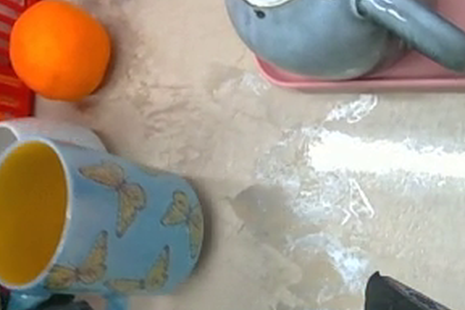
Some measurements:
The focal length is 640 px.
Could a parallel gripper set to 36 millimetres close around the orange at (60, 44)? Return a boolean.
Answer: False
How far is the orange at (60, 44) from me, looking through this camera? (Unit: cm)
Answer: Its depth is about 45.5 centimetres.
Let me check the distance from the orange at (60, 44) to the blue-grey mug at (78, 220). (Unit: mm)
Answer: 179 millimetres or so.
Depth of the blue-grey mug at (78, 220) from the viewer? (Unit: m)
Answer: It's roughly 0.331 metres from the lens.
